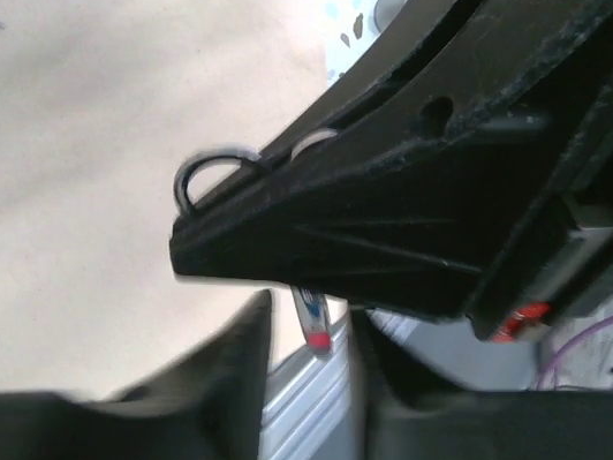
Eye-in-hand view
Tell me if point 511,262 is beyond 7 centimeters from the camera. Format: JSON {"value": true}
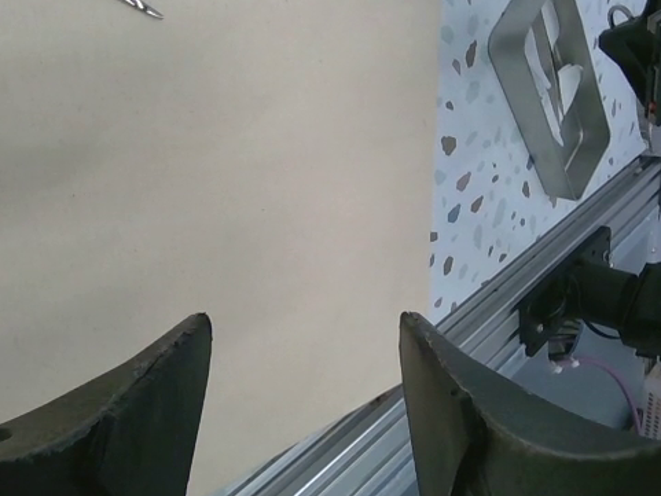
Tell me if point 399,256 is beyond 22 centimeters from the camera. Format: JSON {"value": true}
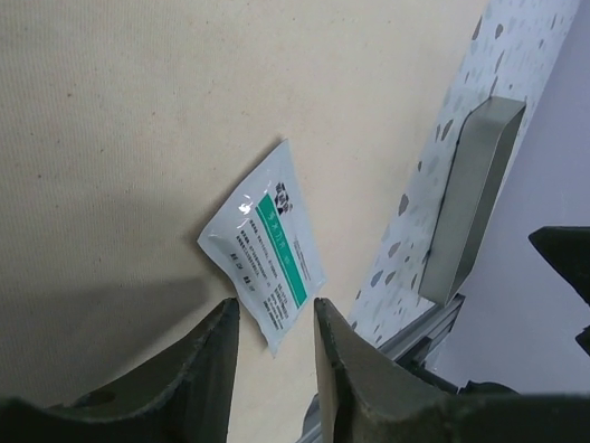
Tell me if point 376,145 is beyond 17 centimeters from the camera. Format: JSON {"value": true}
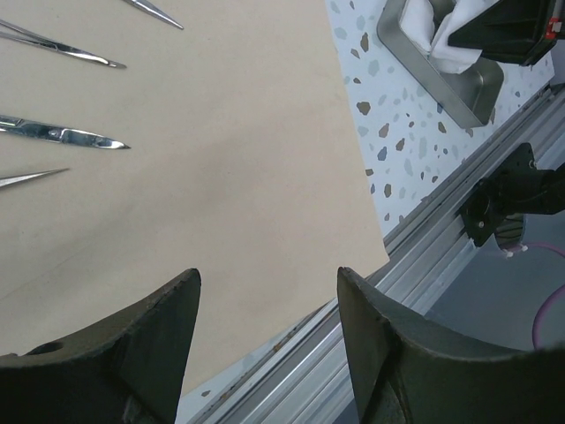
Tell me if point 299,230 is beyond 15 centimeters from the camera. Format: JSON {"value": true}
